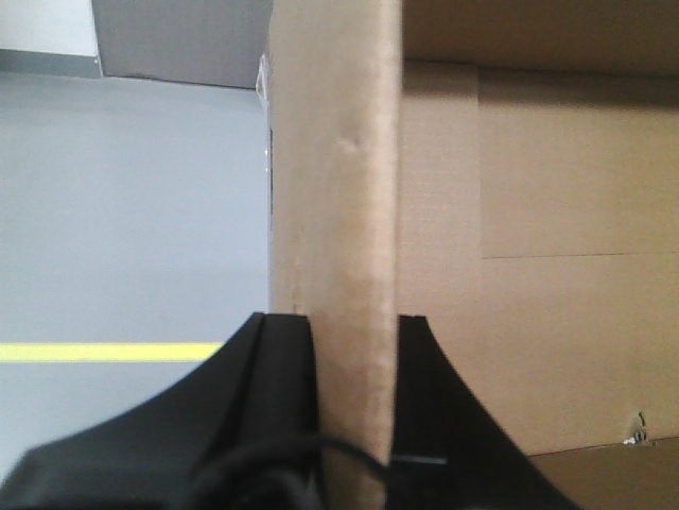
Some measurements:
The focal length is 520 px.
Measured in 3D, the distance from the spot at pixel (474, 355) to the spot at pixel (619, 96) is 21.4 centimetres.
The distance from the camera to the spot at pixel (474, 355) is 34.4 centimetres.
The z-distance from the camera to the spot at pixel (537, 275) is 35.7 centimetres.
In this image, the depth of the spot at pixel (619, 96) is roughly 38.2 centimetres.
